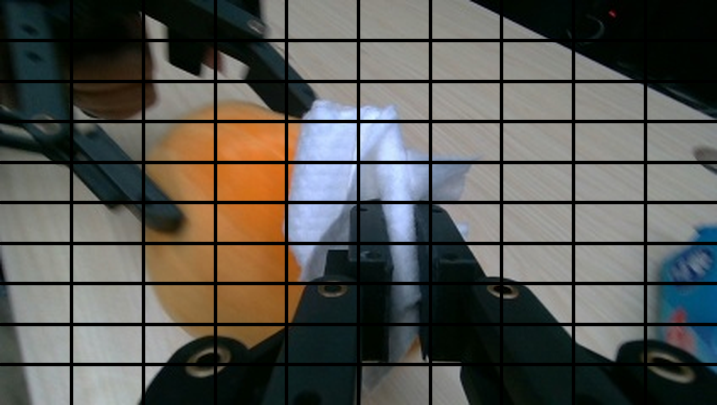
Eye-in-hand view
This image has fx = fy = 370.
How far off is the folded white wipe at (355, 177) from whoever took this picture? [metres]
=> 0.104 m
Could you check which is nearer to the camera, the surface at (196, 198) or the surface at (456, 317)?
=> the surface at (456, 317)
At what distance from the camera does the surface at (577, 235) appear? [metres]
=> 0.264 m
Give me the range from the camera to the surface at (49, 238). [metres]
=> 0.220 m
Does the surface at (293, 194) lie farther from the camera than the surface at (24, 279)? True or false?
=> false
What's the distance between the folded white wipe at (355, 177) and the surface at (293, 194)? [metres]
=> 0.018 m
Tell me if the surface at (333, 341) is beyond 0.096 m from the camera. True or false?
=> false
